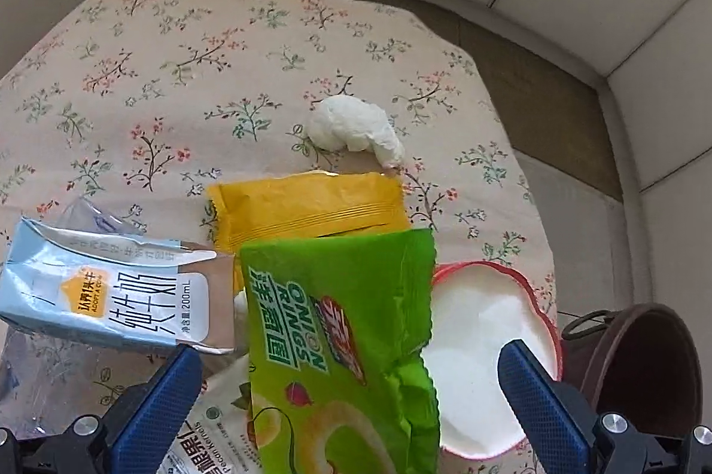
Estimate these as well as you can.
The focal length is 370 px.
Would rotating the camera to the left push the red paper cup further from the centre of view?
(A) yes (B) no
A

If the gripper always grabs whichever remaining object is closest to the camera, would it grab the crumpled tissue earlier than the red paper cup?
(A) yes (B) no
B

If I tell you to grab whichever is farther right in the image, which do you take, the red paper cup or the yellow wrapper?
(A) the yellow wrapper (B) the red paper cup
B

If the items were listed from top to bottom as they appear in the image, would the white nut packet at (205, 472) come after the red paper cup?
(A) no (B) yes
B

Does the left side of the frame lie nearer to the blue milk carton at (112, 296) than the right side does?
(A) no (B) yes
B

Which vertical line of a 3x3 composition grid lies farther from the white nut packet at (205, 472): left or right?
(A) right (B) left
A

